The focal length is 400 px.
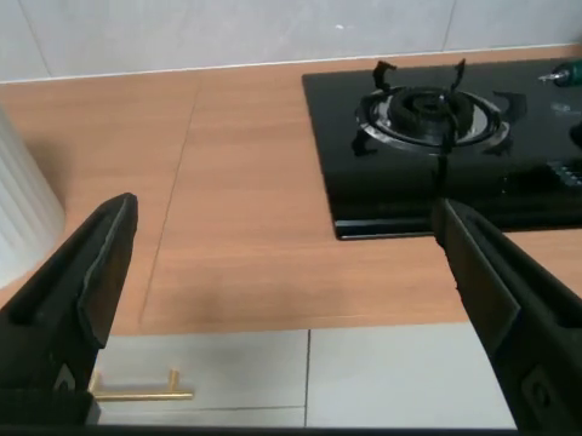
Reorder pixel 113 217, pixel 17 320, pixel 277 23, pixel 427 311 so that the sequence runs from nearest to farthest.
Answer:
pixel 17 320
pixel 113 217
pixel 427 311
pixel 277 23

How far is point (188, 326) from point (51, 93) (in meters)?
0.558

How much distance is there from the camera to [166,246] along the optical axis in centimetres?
41.3

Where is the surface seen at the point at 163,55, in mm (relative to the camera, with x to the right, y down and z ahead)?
(-258, -329, 776)

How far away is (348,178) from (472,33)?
53.9 centimetres

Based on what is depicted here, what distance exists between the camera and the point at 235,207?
45.5 centimetres

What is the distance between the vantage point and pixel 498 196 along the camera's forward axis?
1.535ft

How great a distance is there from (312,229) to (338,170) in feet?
0.345

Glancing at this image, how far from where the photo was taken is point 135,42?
75.5cm

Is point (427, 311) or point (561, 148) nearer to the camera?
point (427, 311)

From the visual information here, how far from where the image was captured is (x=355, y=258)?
1.337 feet

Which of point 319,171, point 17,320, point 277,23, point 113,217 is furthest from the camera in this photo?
point 277,23

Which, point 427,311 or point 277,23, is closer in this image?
point 427,311

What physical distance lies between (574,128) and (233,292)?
0.508 m

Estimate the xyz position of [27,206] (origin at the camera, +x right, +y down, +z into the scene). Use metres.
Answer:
(-0.276, -0.012, 0.391)

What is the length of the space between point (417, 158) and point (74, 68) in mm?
695

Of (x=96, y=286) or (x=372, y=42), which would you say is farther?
(x=372, y=42)

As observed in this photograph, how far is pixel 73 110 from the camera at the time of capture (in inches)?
24.39

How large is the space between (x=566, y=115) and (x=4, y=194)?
709 mm

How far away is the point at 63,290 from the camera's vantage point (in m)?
0.078

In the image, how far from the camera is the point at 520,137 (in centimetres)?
54.9

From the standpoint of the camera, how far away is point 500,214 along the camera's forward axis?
44.8 cm

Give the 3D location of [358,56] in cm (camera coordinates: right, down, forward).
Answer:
(13.5, -32.8, 81.3)
